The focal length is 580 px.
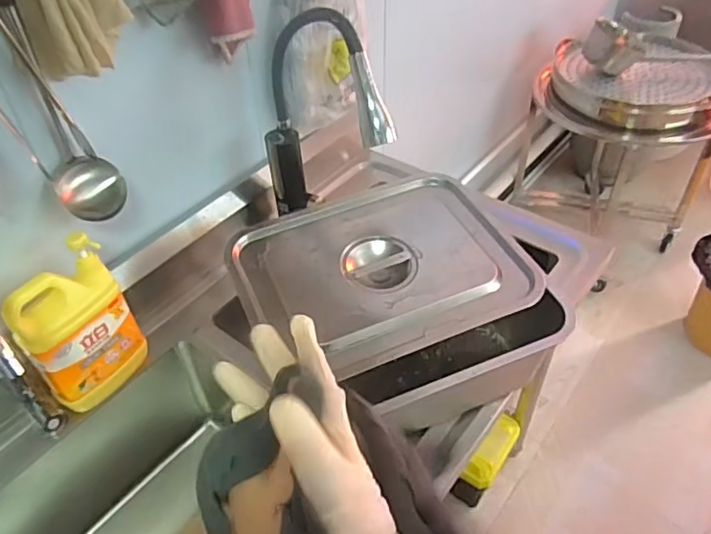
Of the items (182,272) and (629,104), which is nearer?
(182,272)

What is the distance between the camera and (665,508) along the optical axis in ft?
4.846

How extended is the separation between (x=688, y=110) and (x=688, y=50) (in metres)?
0.365

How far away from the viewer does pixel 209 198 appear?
39.49 inches

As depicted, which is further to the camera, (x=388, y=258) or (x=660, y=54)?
(x=660, y=54)

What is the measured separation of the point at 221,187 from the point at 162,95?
0.201 metres

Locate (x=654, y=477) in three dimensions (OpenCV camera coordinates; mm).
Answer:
(783, 552, 1585)

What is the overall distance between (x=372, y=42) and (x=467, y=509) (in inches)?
43.91

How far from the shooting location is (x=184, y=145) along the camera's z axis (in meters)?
0.930

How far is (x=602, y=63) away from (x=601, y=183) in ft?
1.989

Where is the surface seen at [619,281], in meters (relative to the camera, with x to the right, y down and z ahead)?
(0.880, 0.048, 2.002)

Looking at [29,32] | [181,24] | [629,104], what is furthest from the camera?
[629,104]

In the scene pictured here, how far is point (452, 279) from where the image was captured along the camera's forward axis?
2.571 ft

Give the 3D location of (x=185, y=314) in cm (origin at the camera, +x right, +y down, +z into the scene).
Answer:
(-28.8, 7.9, 96.5)

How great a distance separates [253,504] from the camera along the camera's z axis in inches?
12.86

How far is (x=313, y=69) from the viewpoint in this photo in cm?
102.1

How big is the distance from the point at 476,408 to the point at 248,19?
66.7cm

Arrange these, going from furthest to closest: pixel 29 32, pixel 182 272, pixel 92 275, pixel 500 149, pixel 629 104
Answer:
pixel 500 149 > pixel 629 104 > pixel 182 272 > pixel 92 275 > pixel 29 32

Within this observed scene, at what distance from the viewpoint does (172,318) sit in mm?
947

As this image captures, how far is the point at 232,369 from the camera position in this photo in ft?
1.177

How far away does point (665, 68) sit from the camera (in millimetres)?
1872

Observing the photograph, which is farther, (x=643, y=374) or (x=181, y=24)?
(x=643, y=374)

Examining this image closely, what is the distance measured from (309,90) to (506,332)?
0.539 meters
